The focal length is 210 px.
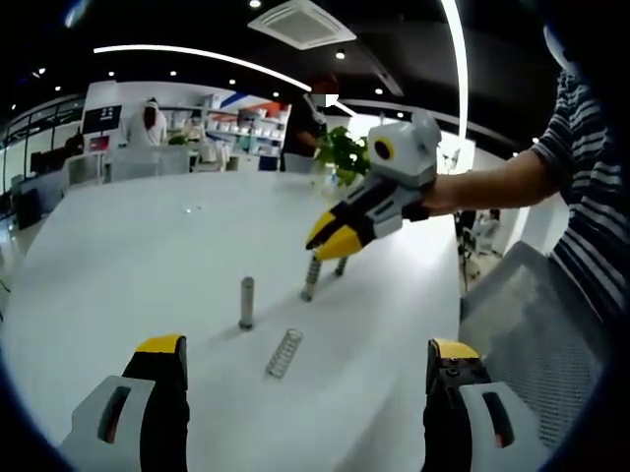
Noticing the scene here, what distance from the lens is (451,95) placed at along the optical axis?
273.0 centimetres

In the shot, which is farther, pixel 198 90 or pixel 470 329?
pixel 198 90

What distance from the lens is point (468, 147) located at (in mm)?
3482

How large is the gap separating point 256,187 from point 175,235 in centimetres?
53.0

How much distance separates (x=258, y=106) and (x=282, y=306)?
534.7cm

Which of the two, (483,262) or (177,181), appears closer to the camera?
(177,181)

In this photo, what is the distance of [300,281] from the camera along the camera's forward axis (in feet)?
0.932

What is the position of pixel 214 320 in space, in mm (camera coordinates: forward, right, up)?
(188, -100, -80)

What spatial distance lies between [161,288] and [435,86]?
4.799 meters

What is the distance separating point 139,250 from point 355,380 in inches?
13.84

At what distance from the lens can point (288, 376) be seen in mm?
152

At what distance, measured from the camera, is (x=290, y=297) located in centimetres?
25.0

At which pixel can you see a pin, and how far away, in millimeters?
(308,289), 244 millimeters

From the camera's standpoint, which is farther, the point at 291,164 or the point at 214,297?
the point at 291,164

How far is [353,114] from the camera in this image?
4947 mm

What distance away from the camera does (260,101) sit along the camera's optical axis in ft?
13.536

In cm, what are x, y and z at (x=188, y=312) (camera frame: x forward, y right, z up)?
(18.6, -13.1, -7.4)

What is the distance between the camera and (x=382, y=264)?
38.5 centimetres
